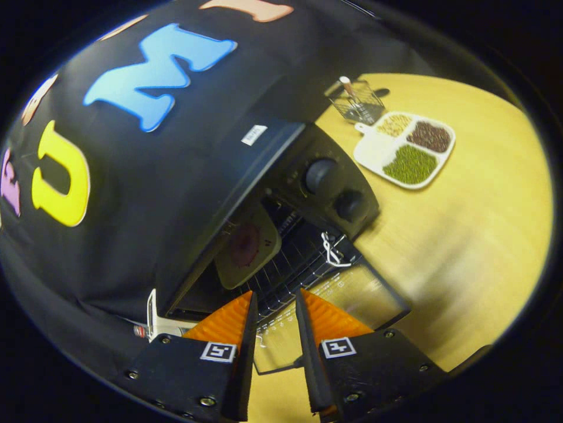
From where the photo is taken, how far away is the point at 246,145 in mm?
214

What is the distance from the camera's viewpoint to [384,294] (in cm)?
19.3

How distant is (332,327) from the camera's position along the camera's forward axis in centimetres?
7.9

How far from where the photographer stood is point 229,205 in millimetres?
164

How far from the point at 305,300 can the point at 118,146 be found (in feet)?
1.782

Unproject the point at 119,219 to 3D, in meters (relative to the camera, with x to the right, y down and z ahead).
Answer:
(-0.465, 0.023, 0.395)

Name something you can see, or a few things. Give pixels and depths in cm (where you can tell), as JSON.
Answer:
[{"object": "small wire basket", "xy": [359, 101]}, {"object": "lowered door", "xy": [362, 294], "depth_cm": 21.2}, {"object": "oven", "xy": [274, 158], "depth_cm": 14.6}]

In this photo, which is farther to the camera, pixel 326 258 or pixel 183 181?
pixel 183 181

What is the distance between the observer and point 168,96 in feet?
1.014

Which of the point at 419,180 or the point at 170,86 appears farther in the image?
the point at 170,86

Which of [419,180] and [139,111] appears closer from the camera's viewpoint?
[419,180]

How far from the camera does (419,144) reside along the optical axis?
223 mm

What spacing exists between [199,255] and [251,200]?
0.271 feet

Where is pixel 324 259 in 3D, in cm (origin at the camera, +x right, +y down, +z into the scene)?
(5.3, 6.7, 22.1)

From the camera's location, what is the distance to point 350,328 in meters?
0.076

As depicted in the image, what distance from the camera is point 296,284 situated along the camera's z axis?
0.234m

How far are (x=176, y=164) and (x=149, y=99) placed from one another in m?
0.219

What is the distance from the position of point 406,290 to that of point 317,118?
51.3 centimetres
